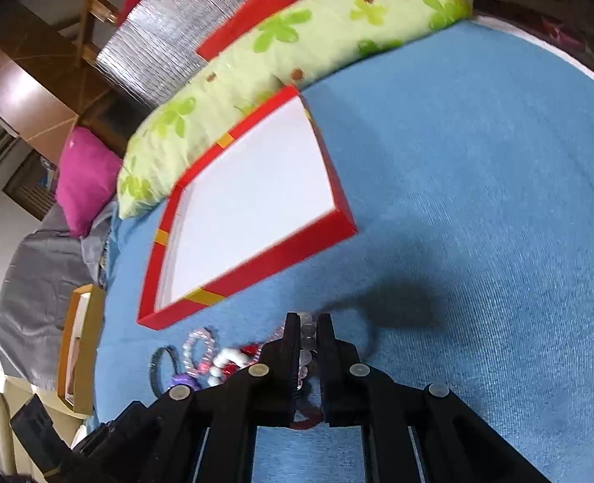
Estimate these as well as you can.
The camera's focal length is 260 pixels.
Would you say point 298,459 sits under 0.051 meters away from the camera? No.
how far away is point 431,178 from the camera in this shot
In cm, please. It's about 15.6 centimeters away.
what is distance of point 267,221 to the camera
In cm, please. Around 22.9 centimeters.
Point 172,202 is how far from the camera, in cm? It's 39.2 centimeters away.
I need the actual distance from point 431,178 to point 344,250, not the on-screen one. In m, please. 0.080 meters or so.
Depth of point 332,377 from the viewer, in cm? It's about 7.2 centimeters away.
